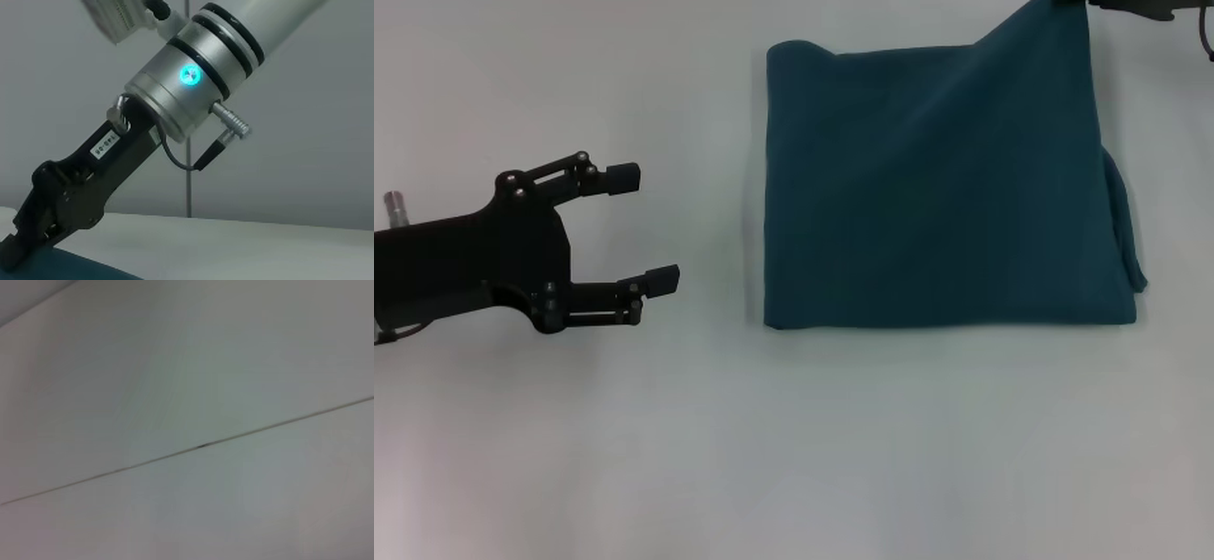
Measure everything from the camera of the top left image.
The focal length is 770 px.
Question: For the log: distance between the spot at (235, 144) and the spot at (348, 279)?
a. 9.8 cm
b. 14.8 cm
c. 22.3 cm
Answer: c

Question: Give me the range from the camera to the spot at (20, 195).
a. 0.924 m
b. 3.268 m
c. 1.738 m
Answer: a

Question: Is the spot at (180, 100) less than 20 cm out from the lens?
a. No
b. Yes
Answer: a

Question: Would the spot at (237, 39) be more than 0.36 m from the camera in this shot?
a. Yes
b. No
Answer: a

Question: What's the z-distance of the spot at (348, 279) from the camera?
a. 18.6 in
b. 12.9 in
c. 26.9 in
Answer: c

